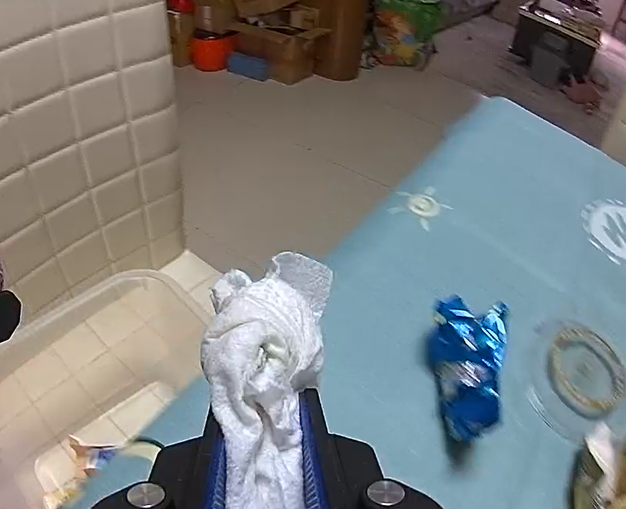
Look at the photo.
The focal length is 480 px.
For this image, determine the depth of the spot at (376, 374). Roughly 239 millimeters.
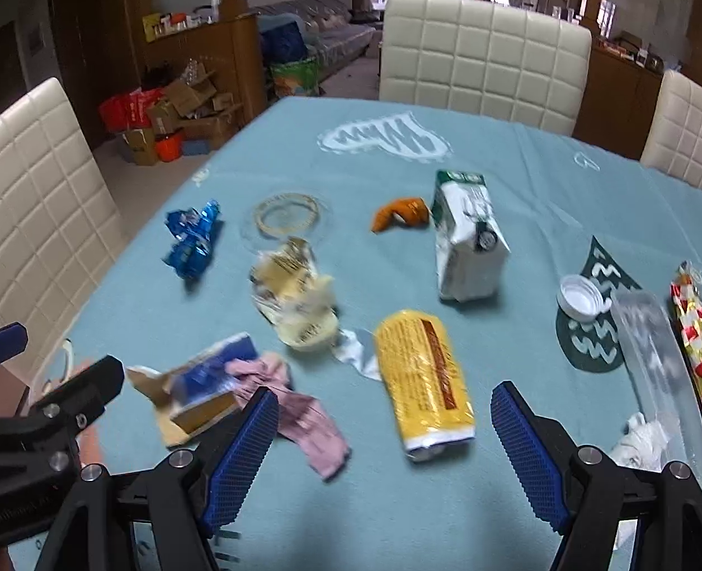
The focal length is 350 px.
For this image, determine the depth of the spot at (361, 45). Roughly 3509 millimeters.
